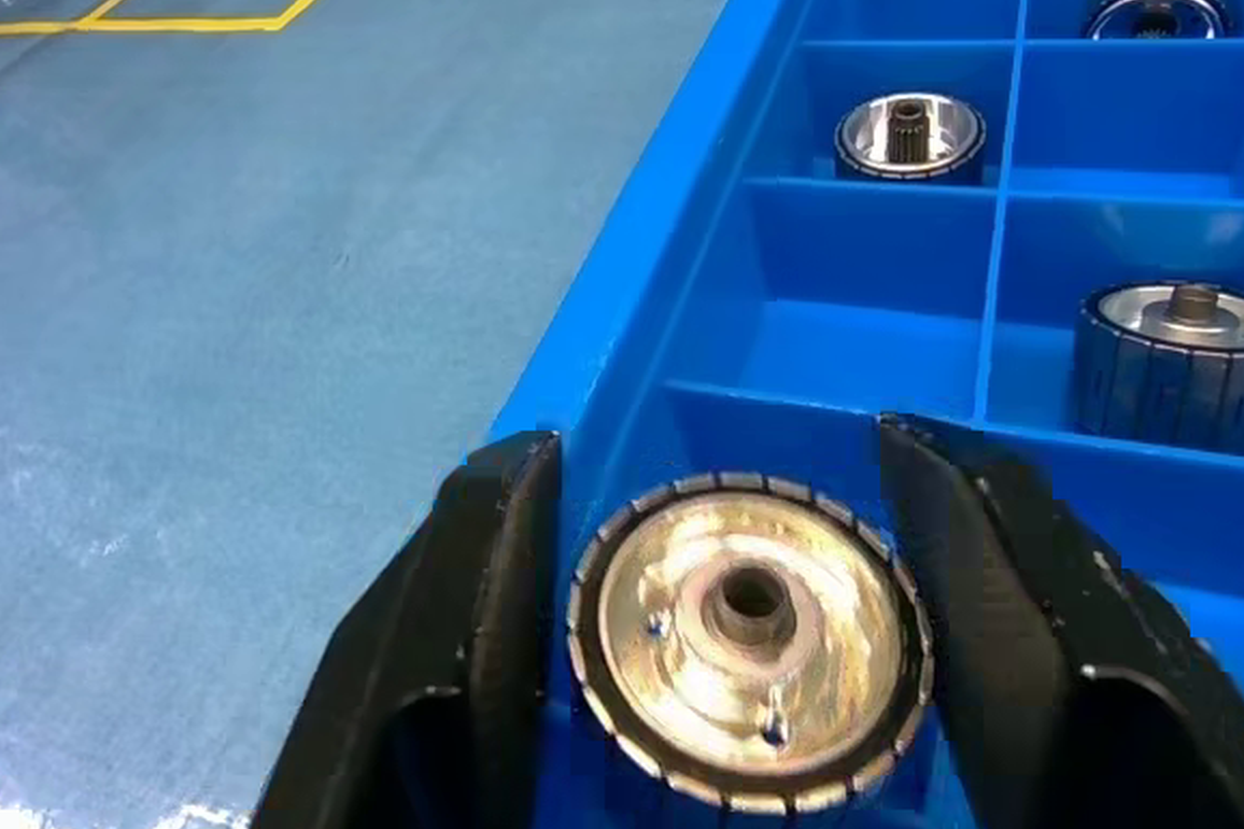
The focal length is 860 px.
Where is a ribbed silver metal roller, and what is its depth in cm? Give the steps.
Position in the image: (747, 666)
Endpoints: (690, 793), (811, 492)
Span in the image = sqrt((811 - 690)**2 + (793 - 492)**2) = 324 px
Physical span ~ 3.7 cm
Depth = focal length * physical span / span in the image = 860 * 3.7 / 324 = 9.8 cm
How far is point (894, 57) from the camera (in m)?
0.205
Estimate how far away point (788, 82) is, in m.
0.203
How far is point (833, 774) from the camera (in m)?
0.082
